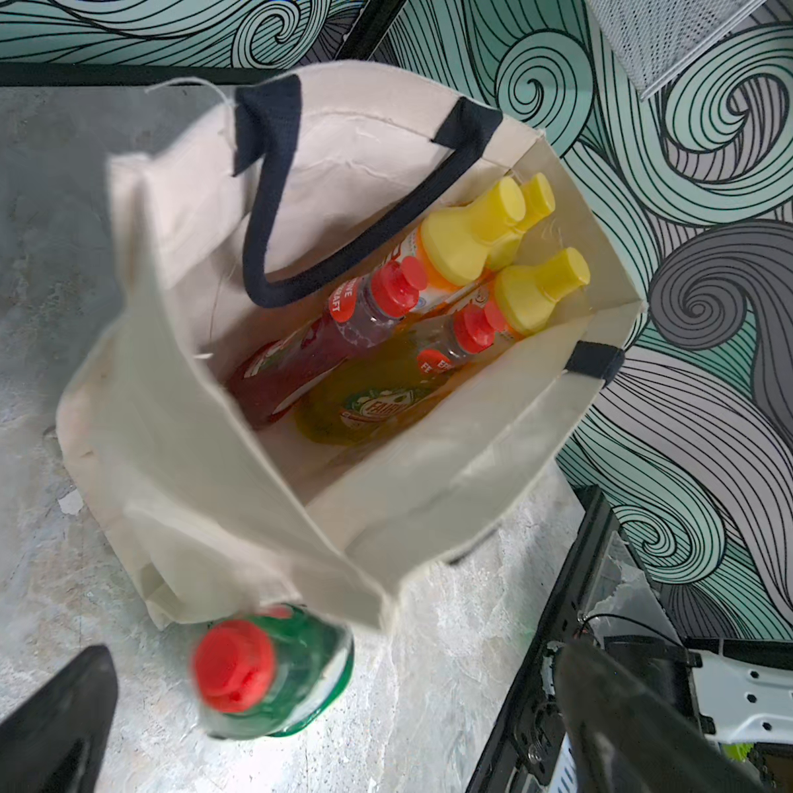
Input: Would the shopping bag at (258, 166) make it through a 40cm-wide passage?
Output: yes
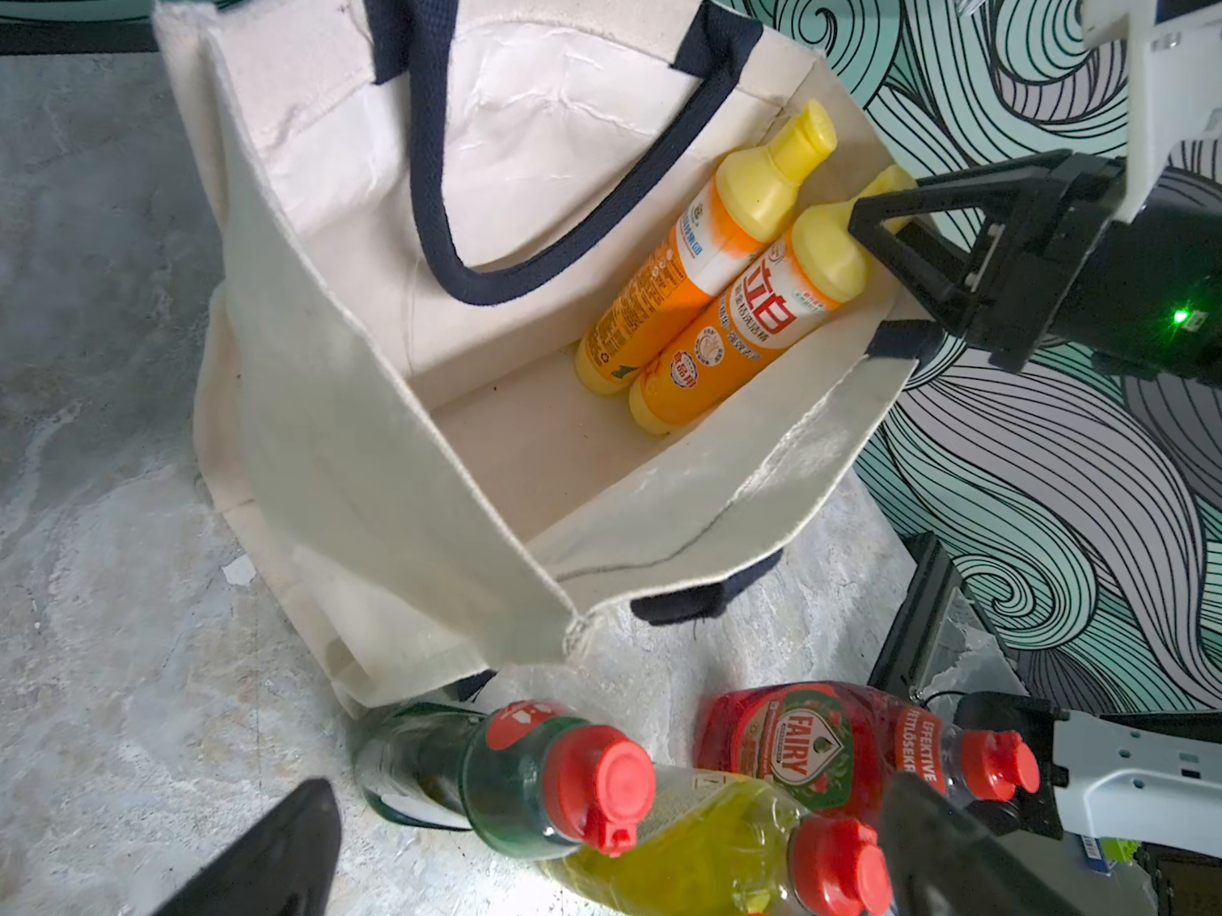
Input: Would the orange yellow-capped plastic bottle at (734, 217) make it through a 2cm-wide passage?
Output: no
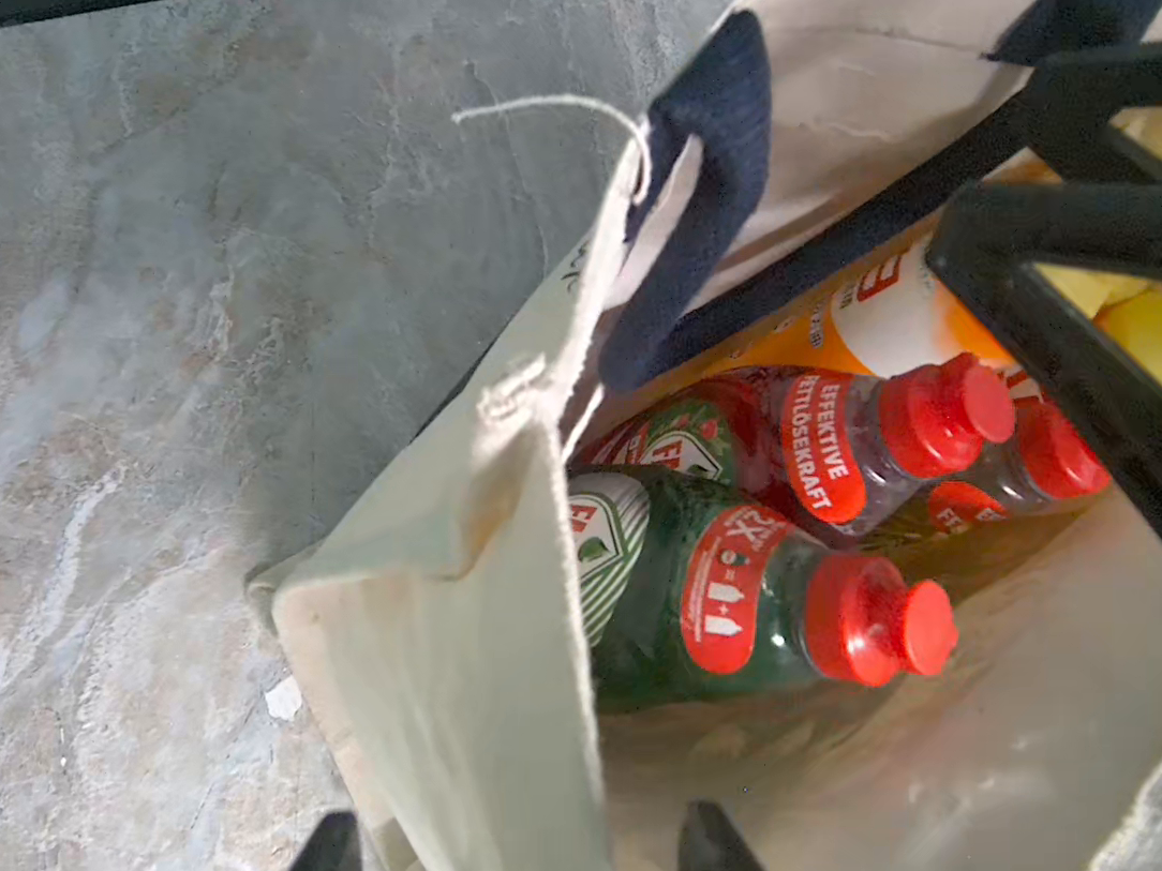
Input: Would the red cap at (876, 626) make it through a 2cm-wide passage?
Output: no
